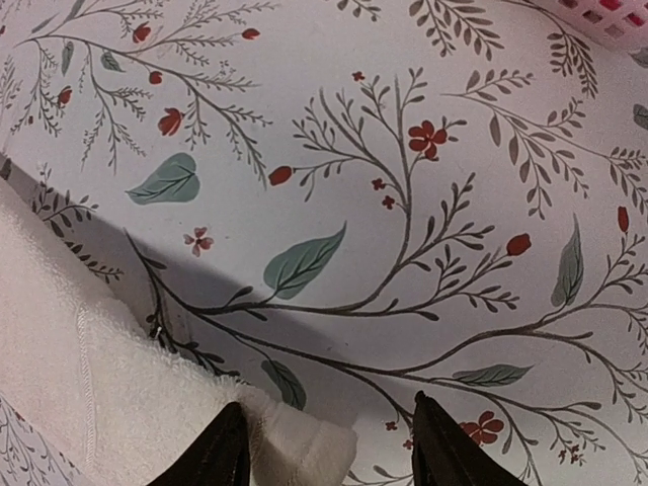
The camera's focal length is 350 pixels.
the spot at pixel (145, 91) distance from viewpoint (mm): 124
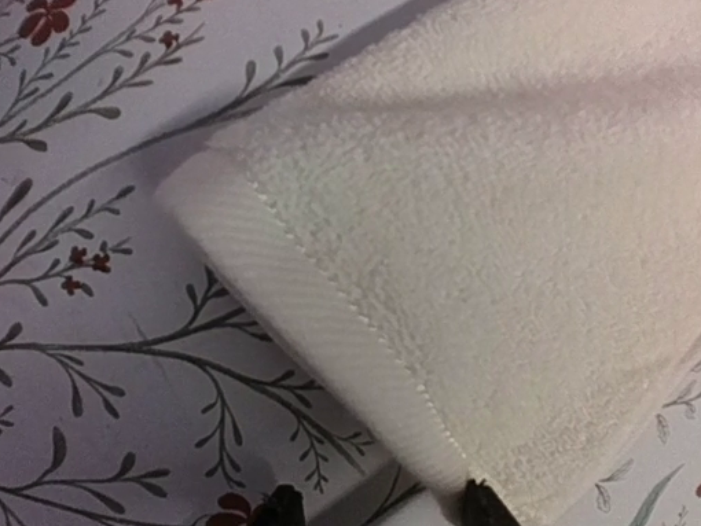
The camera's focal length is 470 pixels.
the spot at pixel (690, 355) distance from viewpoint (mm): 116
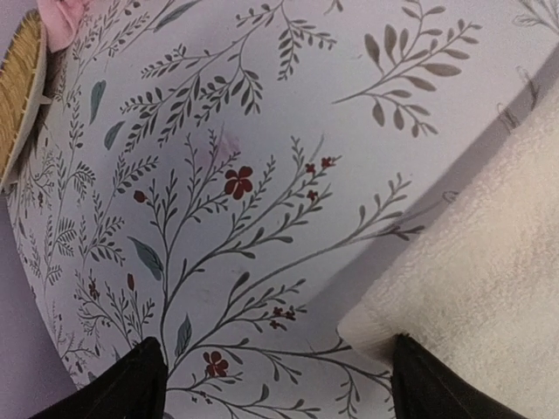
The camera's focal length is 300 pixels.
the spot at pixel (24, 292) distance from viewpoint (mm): 244
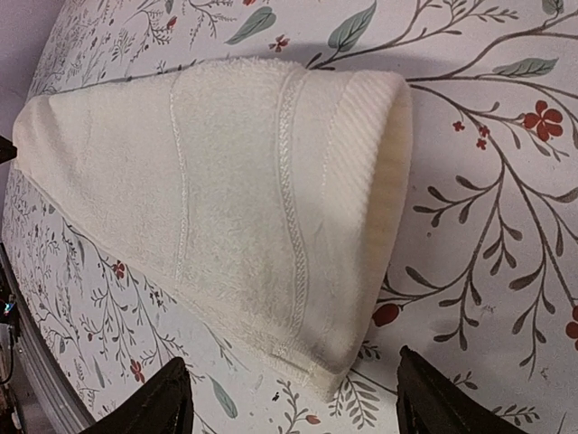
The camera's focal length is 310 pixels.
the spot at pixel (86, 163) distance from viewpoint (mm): 220
